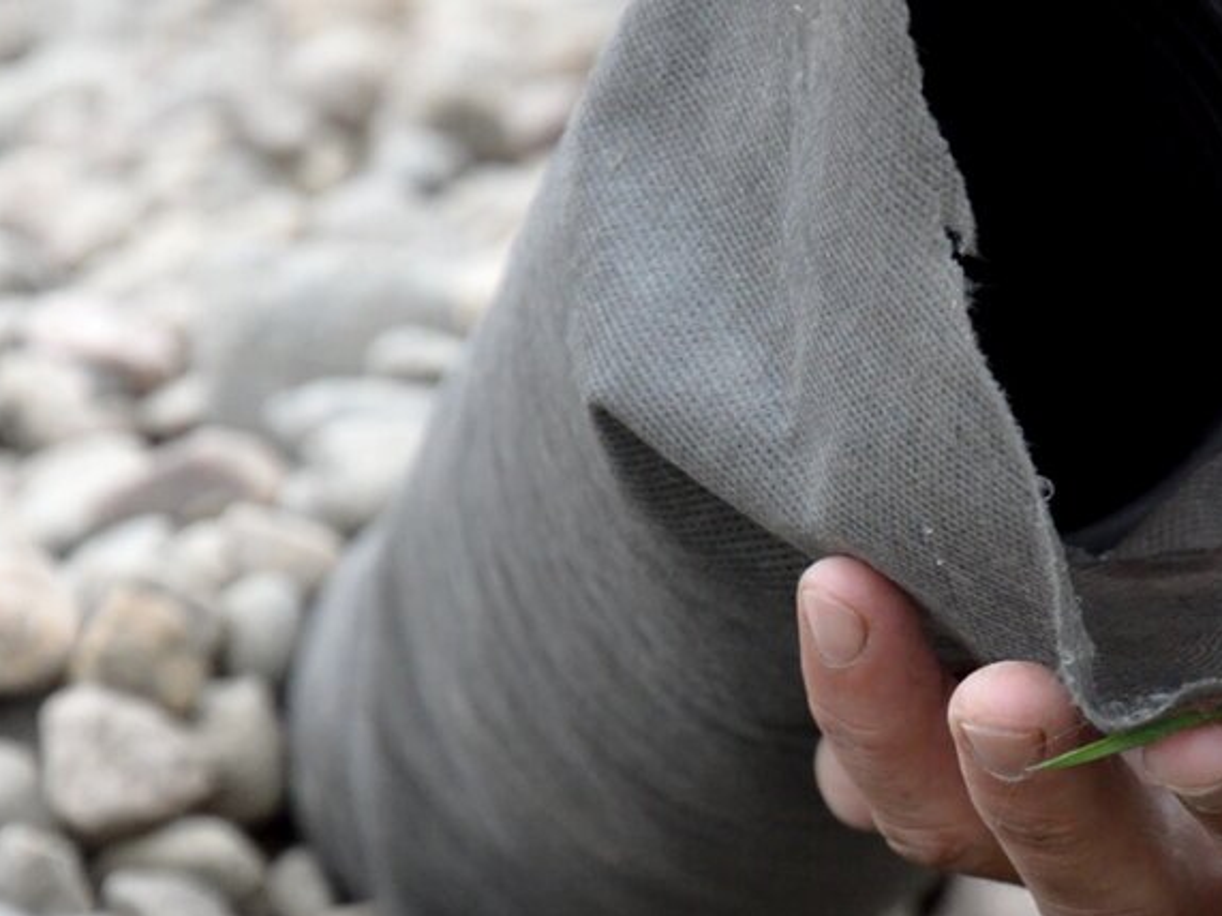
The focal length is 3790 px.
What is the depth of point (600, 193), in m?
0.528
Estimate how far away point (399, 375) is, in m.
0.995
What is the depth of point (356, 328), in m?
1.012
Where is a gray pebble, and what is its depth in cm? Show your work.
Pixel: (307, 322)
Edge pixels: (197, 369), (426, 270)
Apparent span = sqrt((426 - 197)^2 + (369 - 270)^2) = 249 px
Actual span ≈ 6.6 cm
Distance = focal length * actual span / apparent span = 3790 * 6.6 / 249 = 100.5 cm
